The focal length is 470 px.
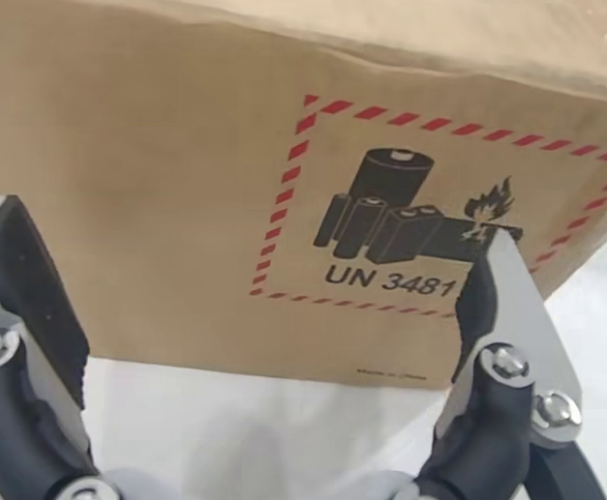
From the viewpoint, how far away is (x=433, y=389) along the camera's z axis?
23.9 cm

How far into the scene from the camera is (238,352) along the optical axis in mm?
211

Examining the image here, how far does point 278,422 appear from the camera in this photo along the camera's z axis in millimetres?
212

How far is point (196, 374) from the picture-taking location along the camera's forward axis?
21.9 cm

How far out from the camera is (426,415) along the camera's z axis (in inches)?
9.00

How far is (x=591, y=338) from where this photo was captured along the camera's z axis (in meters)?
0.287

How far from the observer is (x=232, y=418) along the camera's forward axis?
20.9 centimetres

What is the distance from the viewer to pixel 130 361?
0.217 metres

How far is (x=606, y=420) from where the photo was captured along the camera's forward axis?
24.9 centimetres

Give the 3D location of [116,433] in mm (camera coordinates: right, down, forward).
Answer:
(-79, 78, 194)
